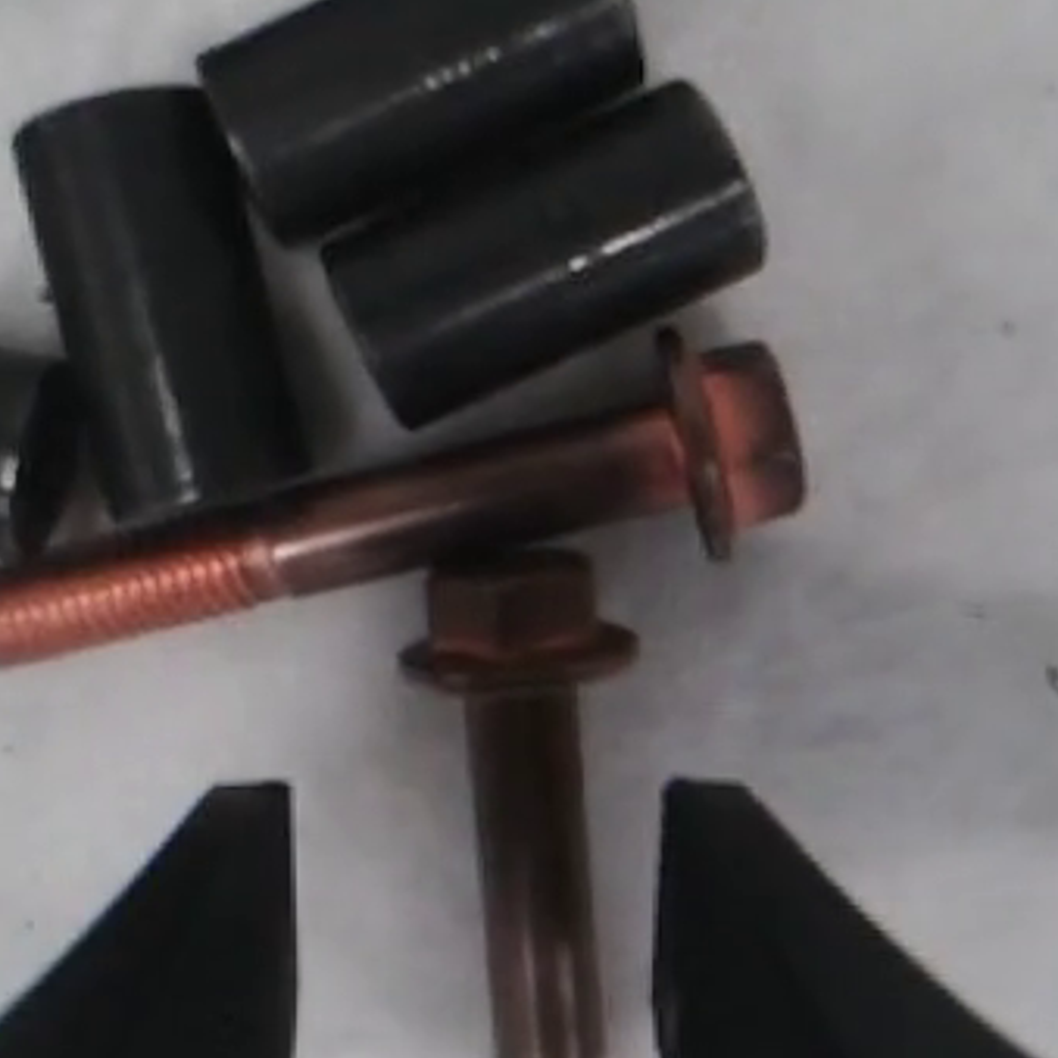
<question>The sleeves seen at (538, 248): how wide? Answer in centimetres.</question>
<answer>1.5 centimetres</answer>
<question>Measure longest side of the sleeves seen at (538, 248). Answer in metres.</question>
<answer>0.035 metres</answer>
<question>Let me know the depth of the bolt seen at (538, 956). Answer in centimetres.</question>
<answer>13.5 centimetres</answer>
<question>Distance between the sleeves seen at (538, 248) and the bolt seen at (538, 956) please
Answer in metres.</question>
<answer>0.061 metres</answer>
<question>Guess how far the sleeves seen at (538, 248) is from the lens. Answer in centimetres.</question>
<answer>12.7 centimetres</answer>
